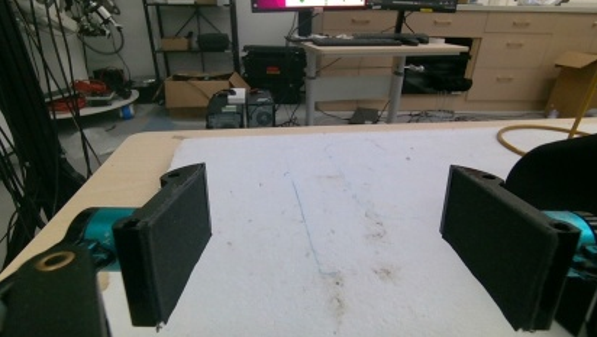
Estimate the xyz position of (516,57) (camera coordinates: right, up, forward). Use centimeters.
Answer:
(181.2, 92.8, 260.5)

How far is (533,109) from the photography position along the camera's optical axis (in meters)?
2.827

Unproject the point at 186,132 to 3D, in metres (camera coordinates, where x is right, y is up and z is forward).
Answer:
(-0.173, 0.056, 0.481)

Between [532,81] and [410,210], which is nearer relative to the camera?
[410,210]

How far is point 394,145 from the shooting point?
411 mm

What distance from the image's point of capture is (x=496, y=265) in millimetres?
79

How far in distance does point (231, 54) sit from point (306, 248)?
2.938m

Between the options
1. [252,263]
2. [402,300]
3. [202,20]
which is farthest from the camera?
[202,20]

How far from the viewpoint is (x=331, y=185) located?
0.314 metres

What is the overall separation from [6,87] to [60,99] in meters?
1.510

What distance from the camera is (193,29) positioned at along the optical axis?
2919 mm

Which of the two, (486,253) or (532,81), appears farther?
(532,81)

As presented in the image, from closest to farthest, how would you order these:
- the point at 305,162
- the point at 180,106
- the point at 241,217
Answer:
1. the point at 241,217
2. the point at 305,162
3. the point at 180,106

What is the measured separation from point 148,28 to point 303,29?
1524 mm

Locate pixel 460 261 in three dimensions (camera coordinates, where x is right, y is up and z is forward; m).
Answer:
(0.114, -0.065, 0.222)

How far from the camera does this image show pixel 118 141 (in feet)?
6.592

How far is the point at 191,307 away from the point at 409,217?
18.2 cm

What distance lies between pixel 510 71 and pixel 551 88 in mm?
450

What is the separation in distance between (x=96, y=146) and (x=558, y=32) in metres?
3.548

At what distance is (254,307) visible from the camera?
0.612ft

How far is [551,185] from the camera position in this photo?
21.9 cm

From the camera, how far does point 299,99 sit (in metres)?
2.830

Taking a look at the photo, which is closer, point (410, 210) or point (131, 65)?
point (410, 210)
